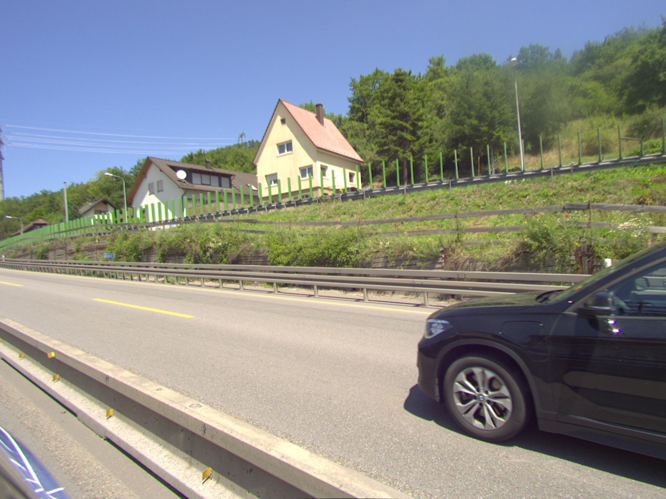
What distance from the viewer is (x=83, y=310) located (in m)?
11.4

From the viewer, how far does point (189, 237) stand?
21.6 meters

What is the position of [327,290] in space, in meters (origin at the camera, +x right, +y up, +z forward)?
(-0.19, -1.43, 15.16)

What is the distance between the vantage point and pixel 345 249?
1460 centimetres

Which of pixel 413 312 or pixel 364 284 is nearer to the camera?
pixel 413 312

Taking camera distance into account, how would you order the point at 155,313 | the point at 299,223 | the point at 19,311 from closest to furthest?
the point at 155,313 < the point at 19,311 < the point at 299,223

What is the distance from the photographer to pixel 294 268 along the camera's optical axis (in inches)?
544

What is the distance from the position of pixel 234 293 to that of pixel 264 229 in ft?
18.5

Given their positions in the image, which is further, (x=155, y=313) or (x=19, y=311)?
(x=19, y=311)

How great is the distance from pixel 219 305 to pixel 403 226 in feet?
25.5

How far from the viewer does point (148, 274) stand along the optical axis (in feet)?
67.2

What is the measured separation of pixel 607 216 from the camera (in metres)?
11.6

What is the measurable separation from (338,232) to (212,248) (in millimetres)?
7475

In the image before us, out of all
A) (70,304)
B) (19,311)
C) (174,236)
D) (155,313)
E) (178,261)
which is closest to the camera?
(155,313)

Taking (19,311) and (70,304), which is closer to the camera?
(19,311)

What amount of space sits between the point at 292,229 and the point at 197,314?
7.20 meters

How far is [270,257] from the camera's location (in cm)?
1668

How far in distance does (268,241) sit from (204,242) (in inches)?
176

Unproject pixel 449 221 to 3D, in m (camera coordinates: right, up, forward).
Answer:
(4.34, 1.02, 15.32)

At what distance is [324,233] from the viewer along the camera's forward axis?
15.1 meters

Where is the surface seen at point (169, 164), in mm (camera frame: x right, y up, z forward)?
(-20126, 10264, 52250)

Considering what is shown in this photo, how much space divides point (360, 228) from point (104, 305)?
8.25 m

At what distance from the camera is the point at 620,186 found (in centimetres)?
1404
